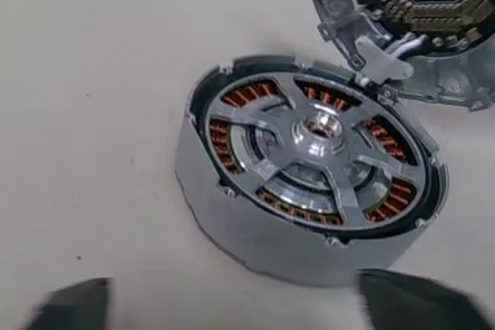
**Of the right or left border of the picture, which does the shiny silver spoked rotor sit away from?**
Left

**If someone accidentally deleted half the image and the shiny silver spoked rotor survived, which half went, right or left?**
Left

